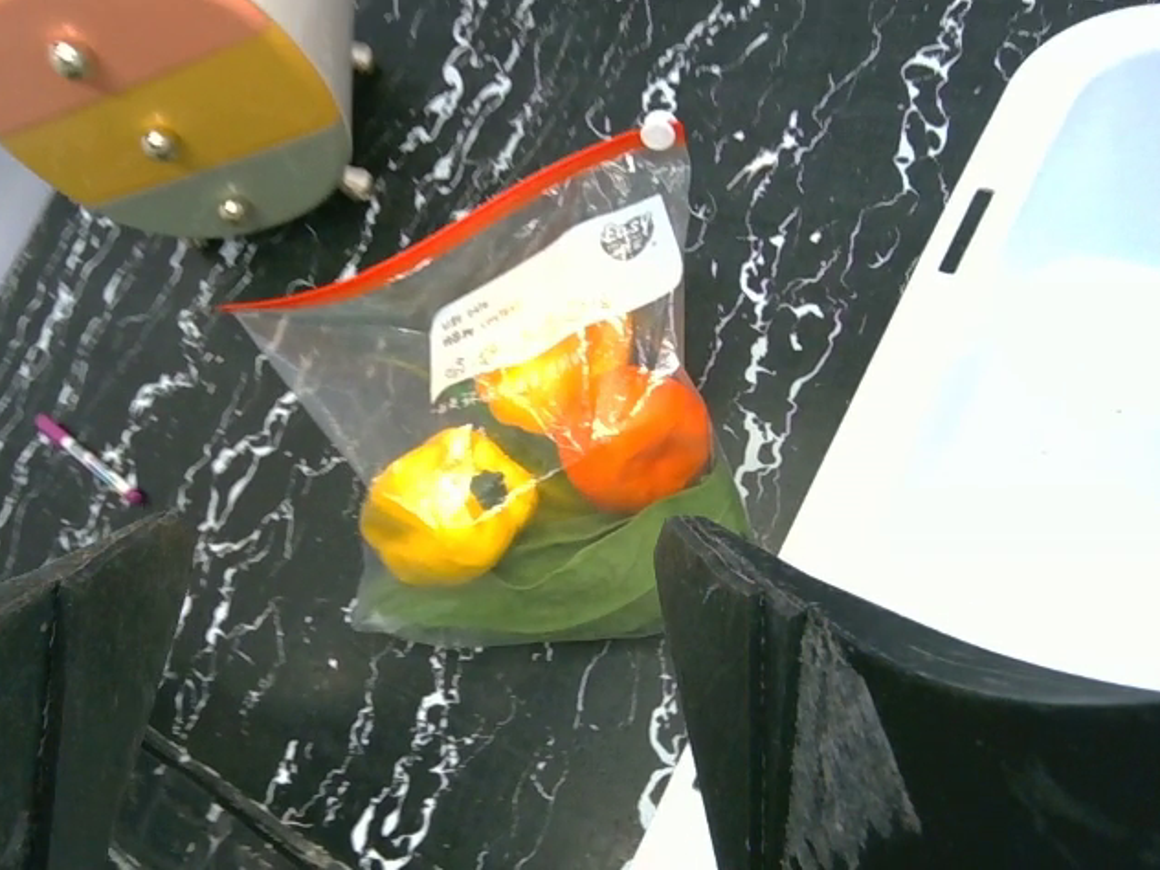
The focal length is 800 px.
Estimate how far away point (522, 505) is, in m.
0.39
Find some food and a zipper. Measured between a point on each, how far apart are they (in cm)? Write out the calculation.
Food: pixel (450, 503), depth ≈ 38.1 cm
Zipper: pixel (623, 144), depth ≈ 37.7 cm
Offset in the image plane ≈ 19.0 cm
Depth offset = 38.1 - 37.7 = 0.4 cm
Straight-line distance = √(offset in the image plane² + depth offset²) = √(19.0² + 0.4²) = 19.0 cm
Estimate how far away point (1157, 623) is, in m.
0.35
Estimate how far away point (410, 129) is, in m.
0.62
